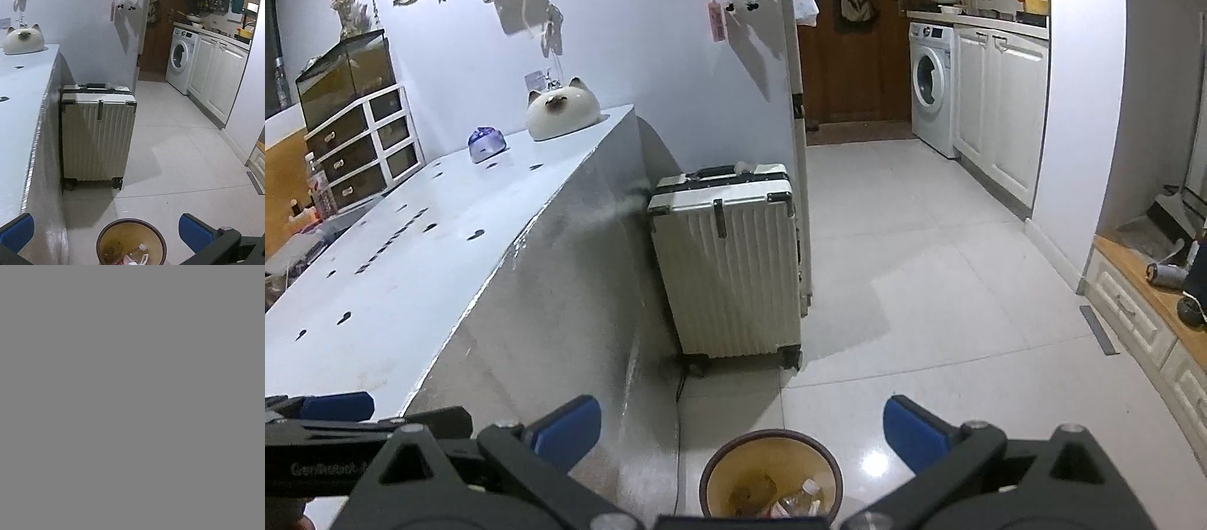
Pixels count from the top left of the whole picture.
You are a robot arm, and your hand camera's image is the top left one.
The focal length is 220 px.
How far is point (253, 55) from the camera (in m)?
1.333
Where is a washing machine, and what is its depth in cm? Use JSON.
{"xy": [180, 58], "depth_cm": 249.6}
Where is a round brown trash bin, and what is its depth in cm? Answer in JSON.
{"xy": [107, 236], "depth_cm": 80.5}
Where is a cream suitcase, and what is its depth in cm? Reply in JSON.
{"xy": [96, 132], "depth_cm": 103.3}
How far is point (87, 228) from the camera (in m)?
1.066
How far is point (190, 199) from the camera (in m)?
1.262
